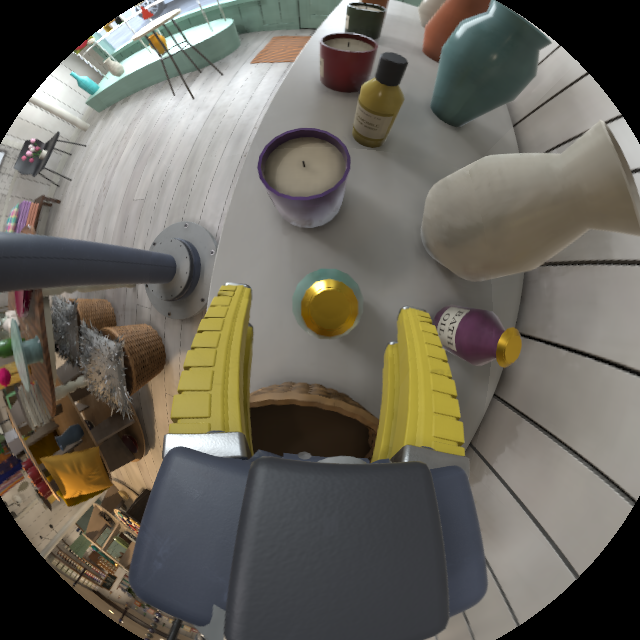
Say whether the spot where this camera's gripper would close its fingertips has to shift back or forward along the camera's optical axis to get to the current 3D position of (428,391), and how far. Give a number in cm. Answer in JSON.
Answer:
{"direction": "back", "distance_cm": 7.0}

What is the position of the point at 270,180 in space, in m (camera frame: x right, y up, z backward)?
(-0.044, 0.123, -0.164)

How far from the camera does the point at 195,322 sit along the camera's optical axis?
1072 mm

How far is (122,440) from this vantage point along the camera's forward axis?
1156 mm

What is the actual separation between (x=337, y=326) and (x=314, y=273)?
5.7 cm

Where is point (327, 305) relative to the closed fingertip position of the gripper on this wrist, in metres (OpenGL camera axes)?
(0.002, 0.012, 0.011)

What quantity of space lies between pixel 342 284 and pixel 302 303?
0.03m

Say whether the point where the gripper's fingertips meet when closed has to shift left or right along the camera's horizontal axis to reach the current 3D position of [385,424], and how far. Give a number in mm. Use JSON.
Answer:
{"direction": "right", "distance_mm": 30}

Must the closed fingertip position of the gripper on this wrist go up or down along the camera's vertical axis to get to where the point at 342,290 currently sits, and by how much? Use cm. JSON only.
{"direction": "up", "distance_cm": 2.1}

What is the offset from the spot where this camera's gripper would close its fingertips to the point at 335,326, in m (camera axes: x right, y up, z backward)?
(0.007, -0.001, 0.009)

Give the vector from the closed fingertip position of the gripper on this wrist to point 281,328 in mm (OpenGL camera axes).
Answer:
(-48, -7, -113)

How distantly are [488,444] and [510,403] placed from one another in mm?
79

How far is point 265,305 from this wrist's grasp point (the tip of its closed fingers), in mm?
130

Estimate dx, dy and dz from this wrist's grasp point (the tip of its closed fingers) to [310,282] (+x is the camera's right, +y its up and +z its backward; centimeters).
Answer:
(-1.0, 3.2, -2.0)

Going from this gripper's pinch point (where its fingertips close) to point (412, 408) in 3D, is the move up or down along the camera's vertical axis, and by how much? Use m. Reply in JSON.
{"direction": "down", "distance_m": 0.029}

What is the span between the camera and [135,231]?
3.254 ft

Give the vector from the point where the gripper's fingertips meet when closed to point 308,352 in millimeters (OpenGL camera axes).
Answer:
(-16, -36, -117)

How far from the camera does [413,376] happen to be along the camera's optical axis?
0.278ft

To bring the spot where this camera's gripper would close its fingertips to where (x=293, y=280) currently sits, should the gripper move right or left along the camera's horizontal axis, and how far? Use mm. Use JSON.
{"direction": "left", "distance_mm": 33}

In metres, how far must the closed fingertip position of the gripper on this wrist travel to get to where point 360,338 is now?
0.12
